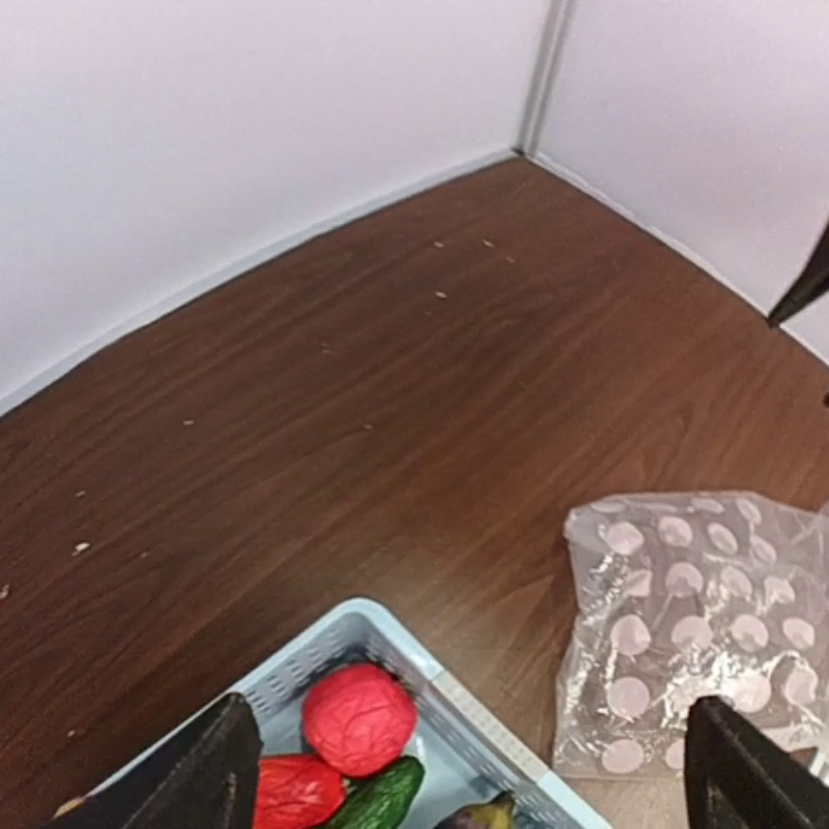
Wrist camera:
Is the cucumber less than 0.6 meters from where the fingers end?
Yes.
Is the basket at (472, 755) less than 0.6 meters from where the fingers end?
Yes.
